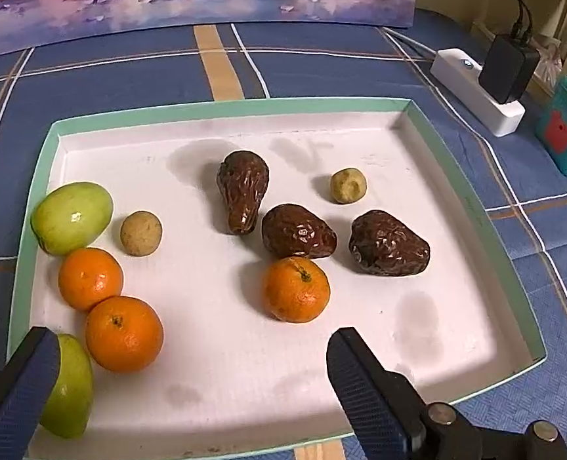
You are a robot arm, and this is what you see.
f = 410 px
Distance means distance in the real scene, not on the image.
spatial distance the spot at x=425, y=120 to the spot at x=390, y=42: 20cm
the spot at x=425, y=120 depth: 31cm
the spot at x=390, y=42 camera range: 45cm
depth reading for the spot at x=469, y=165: 33cm
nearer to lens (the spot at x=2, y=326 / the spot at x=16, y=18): The spot at x=2, y=326
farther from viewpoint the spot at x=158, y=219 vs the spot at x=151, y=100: The spot at x=151, y=100
